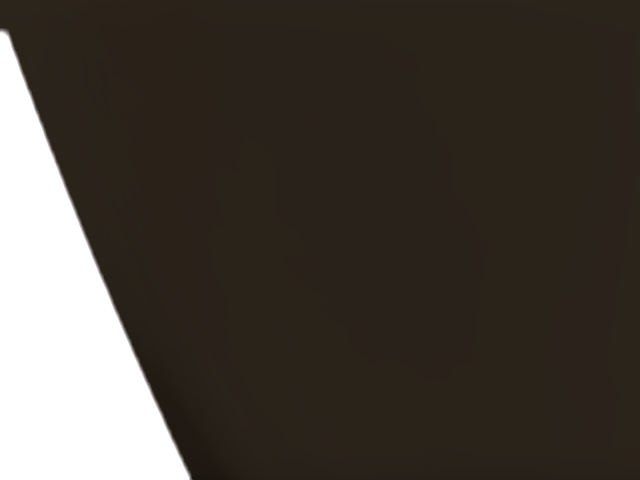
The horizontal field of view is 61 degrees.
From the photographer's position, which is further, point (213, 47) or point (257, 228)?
point (257, 228)

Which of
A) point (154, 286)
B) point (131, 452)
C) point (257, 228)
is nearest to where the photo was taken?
point (131, 452)

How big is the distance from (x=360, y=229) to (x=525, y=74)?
0.083 meters

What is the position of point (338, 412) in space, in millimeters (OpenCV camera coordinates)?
(9, 80, 252)

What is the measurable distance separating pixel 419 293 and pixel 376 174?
0.039 meters

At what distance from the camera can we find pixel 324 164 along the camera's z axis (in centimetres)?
18.8

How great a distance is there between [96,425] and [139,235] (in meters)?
0.413

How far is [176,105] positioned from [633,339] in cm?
24.0

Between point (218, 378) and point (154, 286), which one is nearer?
point (218, 378)

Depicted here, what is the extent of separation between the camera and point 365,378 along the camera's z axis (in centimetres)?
21.8

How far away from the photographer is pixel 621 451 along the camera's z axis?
12.6 centimetres

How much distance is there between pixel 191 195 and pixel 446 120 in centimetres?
21.1

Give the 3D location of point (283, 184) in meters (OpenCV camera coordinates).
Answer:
(-0.015, -0.022, 0.218)

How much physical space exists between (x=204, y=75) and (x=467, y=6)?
0.152m

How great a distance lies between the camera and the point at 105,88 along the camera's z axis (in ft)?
1.281

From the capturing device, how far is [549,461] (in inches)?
5.81

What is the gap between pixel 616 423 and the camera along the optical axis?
12.5 centimetres

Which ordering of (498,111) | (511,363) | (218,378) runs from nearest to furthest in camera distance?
(498,111) < (511,363) < (218,378)

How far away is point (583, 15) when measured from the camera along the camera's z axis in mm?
99

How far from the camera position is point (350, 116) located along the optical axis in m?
0.166

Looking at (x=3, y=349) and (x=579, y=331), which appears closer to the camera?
(x=579, y=331)

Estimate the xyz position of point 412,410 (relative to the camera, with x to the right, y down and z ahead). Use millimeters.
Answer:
(34, 62, 197)

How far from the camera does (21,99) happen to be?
0.70 inches
